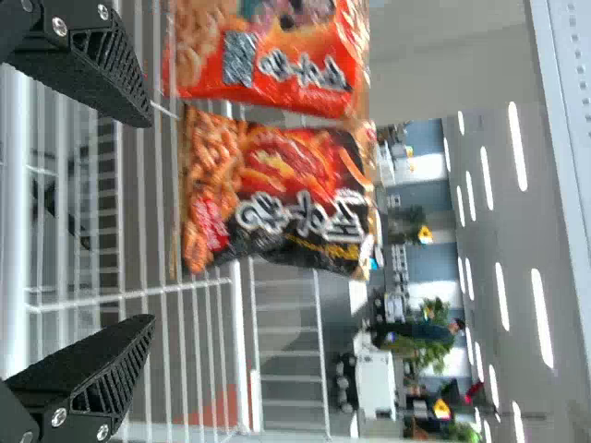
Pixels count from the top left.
Which object has the greater depth, the surface at [366, 85] or the surface at [563, 174]? Use a full sentence.
Measured from the camera, the farther of the surface at [366, 85] and the surface at [563, 174] is the surface at [366, 85].
quick q: the black bag at [287, 194] under 20 centimeters from the cam? True or false?
False
Checking: how far is the black bag at [287, 194] from the surface at [560, 171]? Roughly is fine. Use a full sentence.
The straight-line distance between the black bag at [287, 194] and the surface at [560, 171] is 26 centimeters.
Please report the distance between the lens and the surface at [349, 211]. Roughly is fine. Use a full sentence.
From the look of it, the surface at [349, 211] is 36 centimeters from the camera.
Figure out whether the surface at [168, 73] or the surface at [522, 45] is nearer the camera. Use a full sentence.
Measured from the camera, the closer of the surface at [522, 45] and the surface at [168, 73] is the surface at [168, 73].
